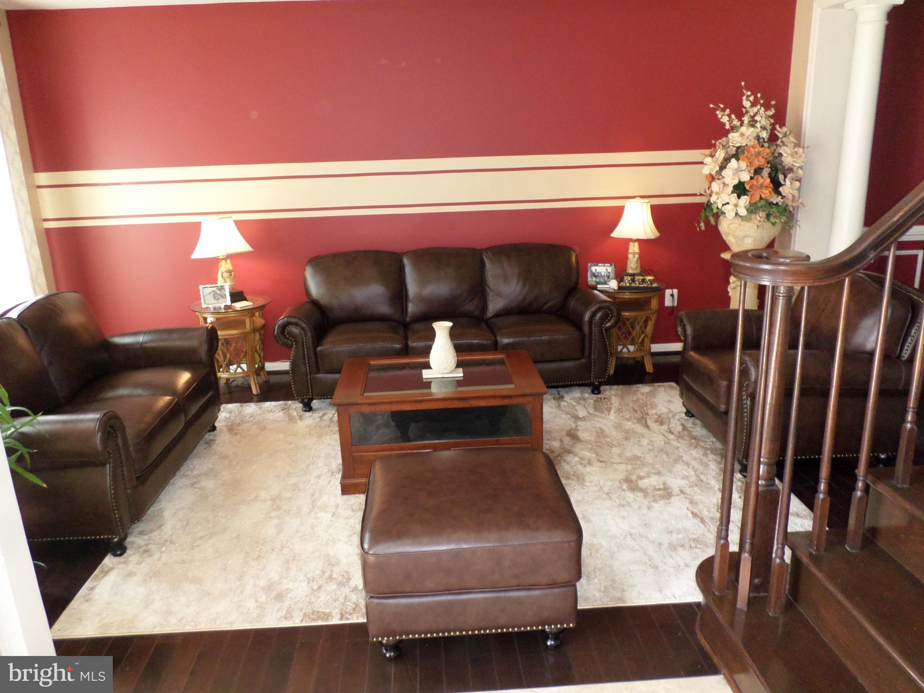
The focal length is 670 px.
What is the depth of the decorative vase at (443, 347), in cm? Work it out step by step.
Edges: (443, 321), (443, 373)
Actual span ≈ 27.5 cm
Span in the image = 373 - 321 = 52 px
Depth = focal length * actual span / span in the image = 670 * 27.5 / 52 = 354.3 cm
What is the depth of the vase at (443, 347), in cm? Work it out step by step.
Edges: (443, 321), (443, 374)
Actual span ≈ 27.7 cm
Span in the image = 374 - 321 = 53 px
Depth = focal length * actual span / span in the image = 670 * 27.7 / 53 = 350.2 cm
